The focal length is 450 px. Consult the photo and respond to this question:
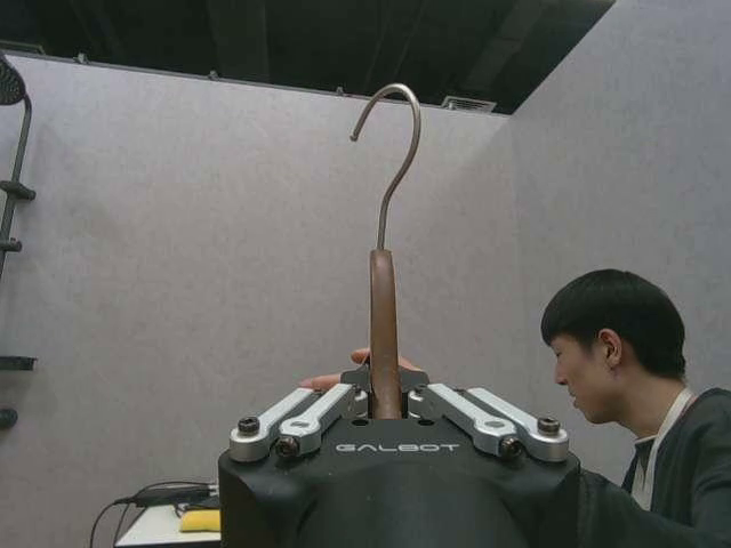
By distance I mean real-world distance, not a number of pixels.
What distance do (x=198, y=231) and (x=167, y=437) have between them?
2.287 feet

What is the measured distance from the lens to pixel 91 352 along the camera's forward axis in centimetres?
142.8

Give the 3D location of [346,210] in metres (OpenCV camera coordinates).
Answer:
(-0.056, -0.250, 1.705)

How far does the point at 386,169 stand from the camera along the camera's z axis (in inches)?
69.55

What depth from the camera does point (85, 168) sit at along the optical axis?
5.076 feet

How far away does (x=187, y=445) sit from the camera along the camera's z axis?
1.424 m

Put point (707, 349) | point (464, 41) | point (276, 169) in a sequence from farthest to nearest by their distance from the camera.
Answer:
1. point (464, 41)
2. point (276, 169)
3. point (707, 349)

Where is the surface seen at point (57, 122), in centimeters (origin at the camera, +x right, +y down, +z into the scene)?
(-107.4, -54.3, 156.2)

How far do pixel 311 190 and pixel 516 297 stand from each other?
90.7 centimetres

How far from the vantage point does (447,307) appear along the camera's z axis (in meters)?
1.701

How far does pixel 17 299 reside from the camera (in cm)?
141.8

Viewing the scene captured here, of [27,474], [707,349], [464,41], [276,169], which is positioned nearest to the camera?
[707,349]

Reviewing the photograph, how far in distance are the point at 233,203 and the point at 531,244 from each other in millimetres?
1139

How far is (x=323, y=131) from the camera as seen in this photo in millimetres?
1756

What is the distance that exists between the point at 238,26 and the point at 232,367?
2.814 meters

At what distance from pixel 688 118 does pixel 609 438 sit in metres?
0.886

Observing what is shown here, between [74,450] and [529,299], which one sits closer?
[74,450]

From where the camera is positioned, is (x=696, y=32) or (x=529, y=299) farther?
(x=529, y=299)

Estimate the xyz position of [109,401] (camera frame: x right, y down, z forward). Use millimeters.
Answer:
(-802, 398, 1407)

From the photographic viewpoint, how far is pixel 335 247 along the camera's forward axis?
1.665m

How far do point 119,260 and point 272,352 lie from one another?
1.980 ft

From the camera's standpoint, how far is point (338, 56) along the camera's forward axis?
4178mm

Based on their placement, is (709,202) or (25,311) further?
(25,311)
